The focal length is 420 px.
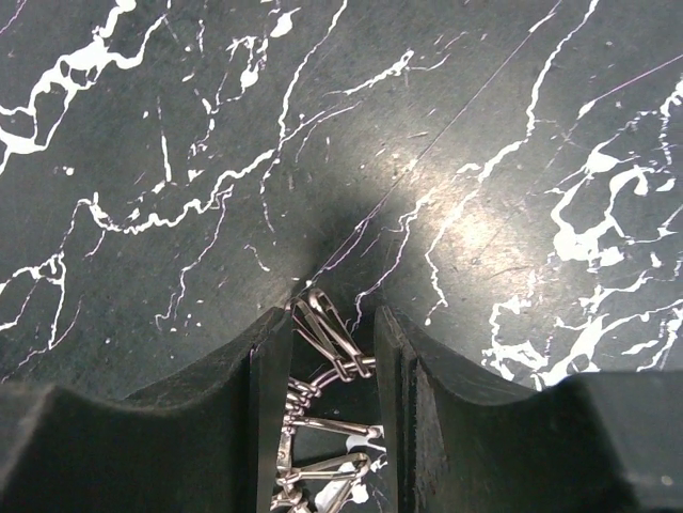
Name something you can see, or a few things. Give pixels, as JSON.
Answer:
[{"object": "keyring", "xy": [326, 340]}]

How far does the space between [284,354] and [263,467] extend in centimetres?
4.0

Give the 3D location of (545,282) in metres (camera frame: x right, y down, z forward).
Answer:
(0.075, 0.008, 0.154)

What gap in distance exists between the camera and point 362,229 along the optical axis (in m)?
0.158

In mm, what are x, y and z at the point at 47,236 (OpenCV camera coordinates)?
(-121, -10, 170)

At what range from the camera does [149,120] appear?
0.529ft

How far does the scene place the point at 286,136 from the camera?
0.515 ft

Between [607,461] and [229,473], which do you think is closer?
[607,461]

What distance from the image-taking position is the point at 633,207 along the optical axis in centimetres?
14.9

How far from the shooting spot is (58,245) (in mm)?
170

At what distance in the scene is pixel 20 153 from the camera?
168mm

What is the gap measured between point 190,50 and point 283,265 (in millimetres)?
88

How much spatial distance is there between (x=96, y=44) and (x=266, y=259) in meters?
0.105

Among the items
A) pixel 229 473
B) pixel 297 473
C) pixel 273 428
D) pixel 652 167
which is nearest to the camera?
pixel 229 473

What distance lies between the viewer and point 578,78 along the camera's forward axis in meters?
0.146

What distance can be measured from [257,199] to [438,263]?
72 mm

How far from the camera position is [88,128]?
6.45 inches

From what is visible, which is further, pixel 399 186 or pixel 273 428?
pixel 399 186
